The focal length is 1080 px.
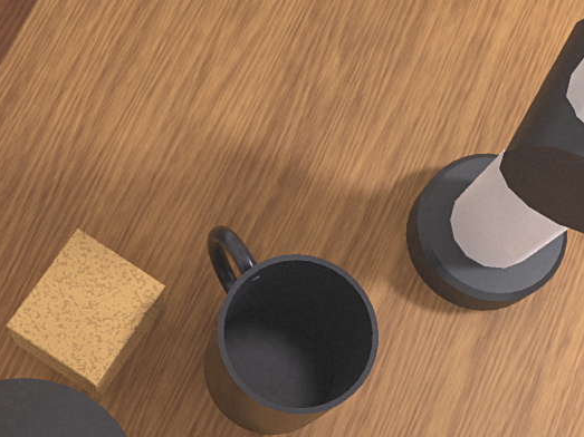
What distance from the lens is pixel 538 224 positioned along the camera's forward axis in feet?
1.80

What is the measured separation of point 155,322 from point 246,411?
0.10 m

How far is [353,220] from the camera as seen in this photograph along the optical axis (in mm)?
665

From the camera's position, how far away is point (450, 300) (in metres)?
0.65

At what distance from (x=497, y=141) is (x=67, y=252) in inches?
11.28

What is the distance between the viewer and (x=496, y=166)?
563 millimetres

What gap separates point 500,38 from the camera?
716 millimetres

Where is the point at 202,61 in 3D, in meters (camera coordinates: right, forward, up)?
(-0.056, 0.681, 0.099)

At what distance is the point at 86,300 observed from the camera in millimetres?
568

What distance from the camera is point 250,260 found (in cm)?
55.0

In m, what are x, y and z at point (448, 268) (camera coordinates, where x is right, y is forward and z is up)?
(0.091, 0.627, -0.029)

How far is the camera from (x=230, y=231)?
0.56 metres
